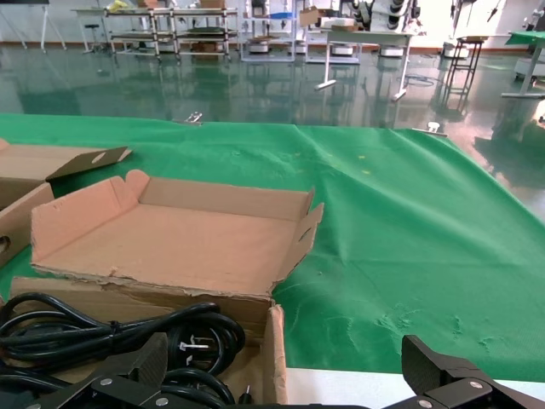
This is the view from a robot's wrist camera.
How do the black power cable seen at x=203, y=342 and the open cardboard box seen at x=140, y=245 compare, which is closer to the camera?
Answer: black power cable
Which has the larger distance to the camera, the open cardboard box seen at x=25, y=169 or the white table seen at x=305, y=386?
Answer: open cardboard box
